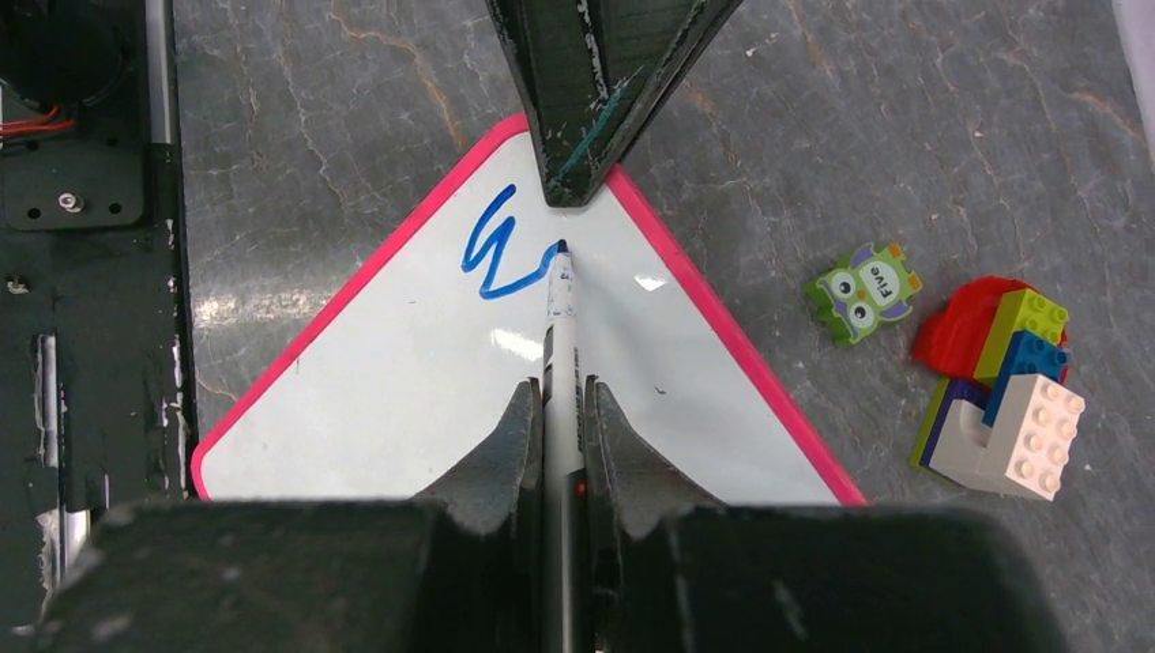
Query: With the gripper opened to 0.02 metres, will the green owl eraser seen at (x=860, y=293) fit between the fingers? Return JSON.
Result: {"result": false}
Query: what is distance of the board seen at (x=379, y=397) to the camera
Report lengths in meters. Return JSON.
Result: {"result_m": 0.23}
